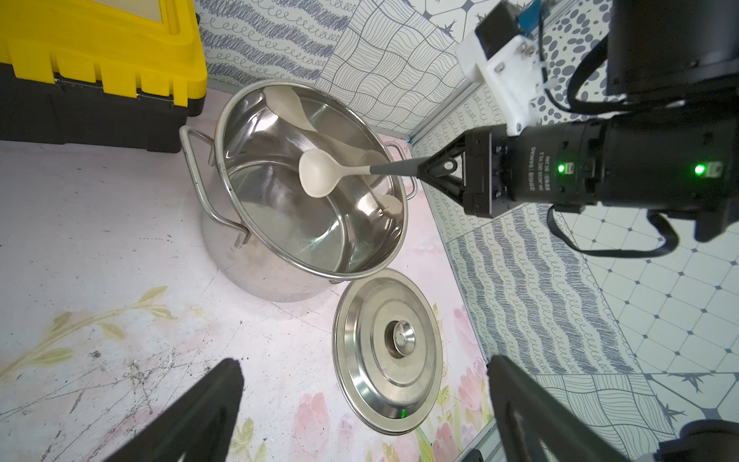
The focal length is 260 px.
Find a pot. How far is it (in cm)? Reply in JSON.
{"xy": [342, 236], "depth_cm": 51.1}
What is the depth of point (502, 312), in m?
0.68
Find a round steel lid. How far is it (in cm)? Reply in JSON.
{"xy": [386, 329], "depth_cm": 47.8}
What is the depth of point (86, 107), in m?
0.27
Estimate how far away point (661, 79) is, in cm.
13.2
